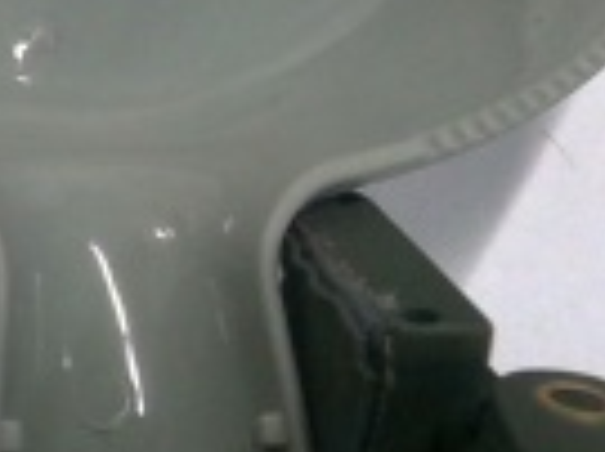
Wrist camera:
Input: Can you tell how far the surface at column 78, row 185 is from the camera?
Output: 9.8 cm
Input: Need to know the nearer one: the surface at column 338, row 315 or the surface at column 315, row 78.
Output: the surface at column 338, row 315
Input: Tell me the distance from the viewpoint to the surface at column 51, row 297.
Output: 9.0 cm
